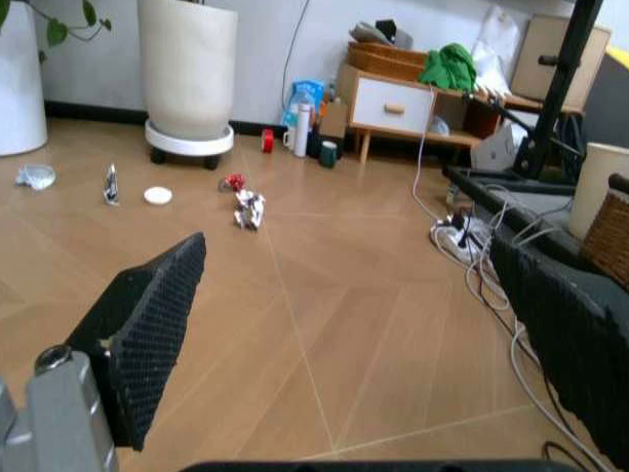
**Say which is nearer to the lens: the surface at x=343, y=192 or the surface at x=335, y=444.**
The surface at x=335, y=444.

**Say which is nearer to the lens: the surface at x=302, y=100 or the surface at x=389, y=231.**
The surface at x=389, y=231.

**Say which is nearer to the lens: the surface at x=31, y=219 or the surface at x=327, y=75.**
The surface at x=31, y=219.

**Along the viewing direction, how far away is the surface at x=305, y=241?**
Approx. 1.17 m.

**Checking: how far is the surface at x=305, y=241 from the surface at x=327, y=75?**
Approx. 1.13 m.

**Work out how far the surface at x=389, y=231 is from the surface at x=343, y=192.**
Approx. 0.31 m.

